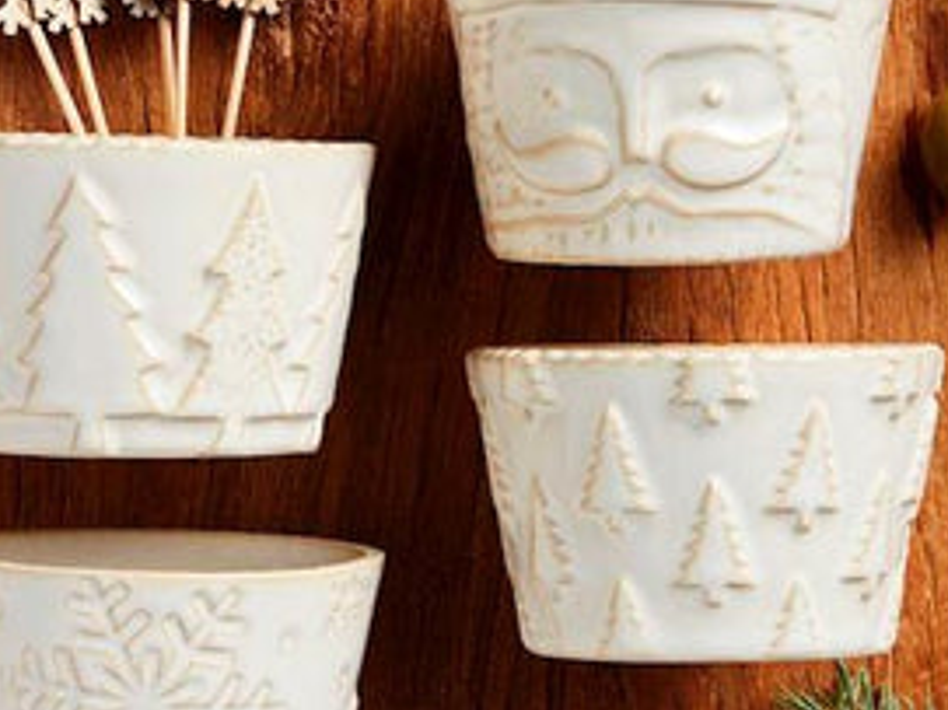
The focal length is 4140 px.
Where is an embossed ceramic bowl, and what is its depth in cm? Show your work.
Position in the image: (708, 494)
Edge pixels: (494, 498), (925, 484)
Size in the image = √((925 - 494)² + (498 - 484)²) = 431 px
Actual size ≈ 7.3 cm
Distance from the camera = focal length × actual size / size in the image = 4140 × 7.3 / 431 = 70.1 cm
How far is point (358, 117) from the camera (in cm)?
76.6
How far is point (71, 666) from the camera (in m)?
0.696
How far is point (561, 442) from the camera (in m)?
0.705
